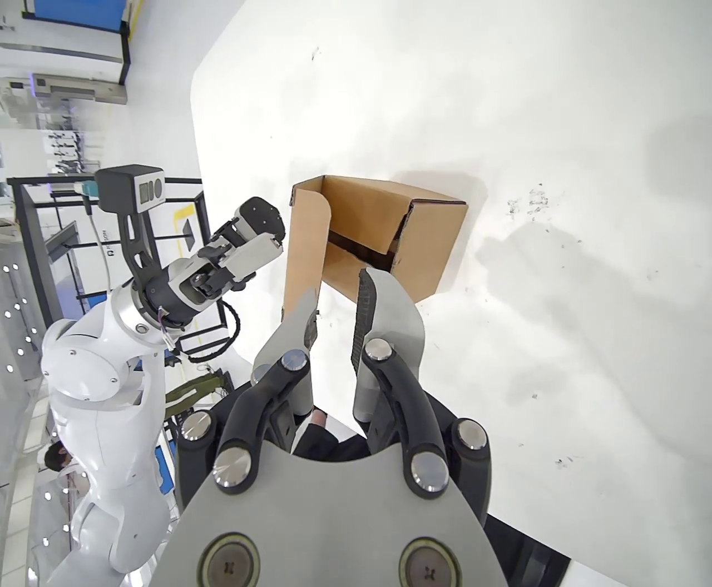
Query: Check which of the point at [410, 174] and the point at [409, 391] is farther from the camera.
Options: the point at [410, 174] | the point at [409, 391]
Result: the point at [410, 174]
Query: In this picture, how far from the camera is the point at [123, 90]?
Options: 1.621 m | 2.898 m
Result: 2.898 m
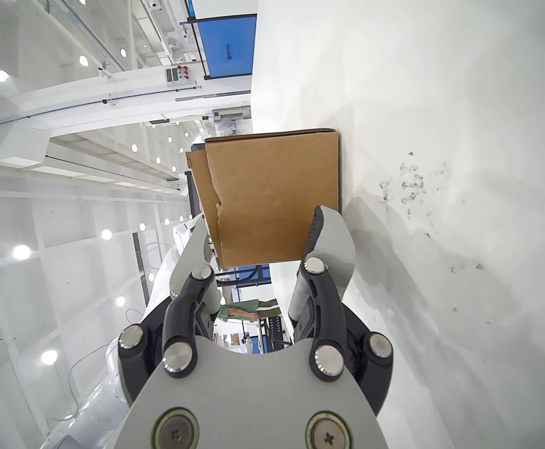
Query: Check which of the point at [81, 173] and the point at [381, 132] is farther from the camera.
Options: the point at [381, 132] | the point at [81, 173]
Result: the point at [81, 173]
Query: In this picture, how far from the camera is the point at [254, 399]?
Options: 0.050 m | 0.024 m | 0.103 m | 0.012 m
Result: 0.050 m
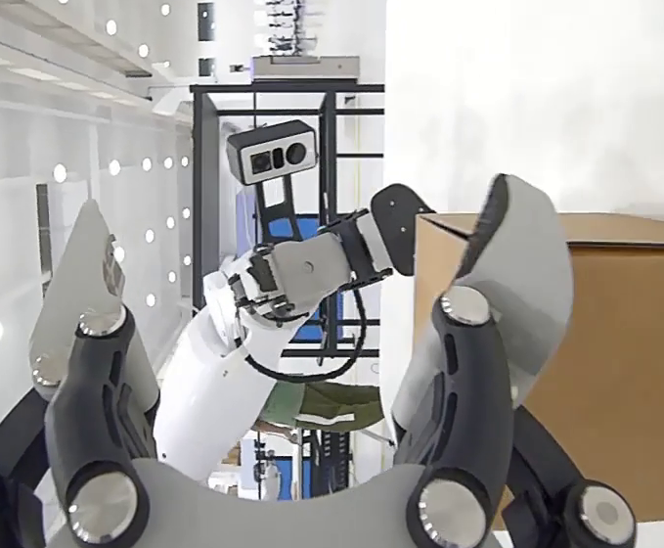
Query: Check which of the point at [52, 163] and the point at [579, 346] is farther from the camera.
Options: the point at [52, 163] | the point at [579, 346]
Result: the point at [52, 163]
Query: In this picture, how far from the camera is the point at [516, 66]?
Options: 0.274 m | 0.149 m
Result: 0.274 m
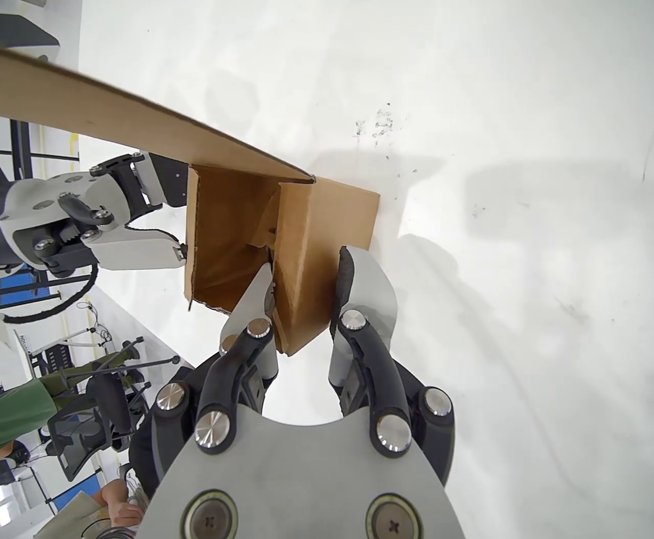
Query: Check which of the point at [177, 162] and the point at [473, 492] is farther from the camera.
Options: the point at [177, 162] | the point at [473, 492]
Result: the point at [177, 162]
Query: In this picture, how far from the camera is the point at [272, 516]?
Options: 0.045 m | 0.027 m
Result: 0.045 m
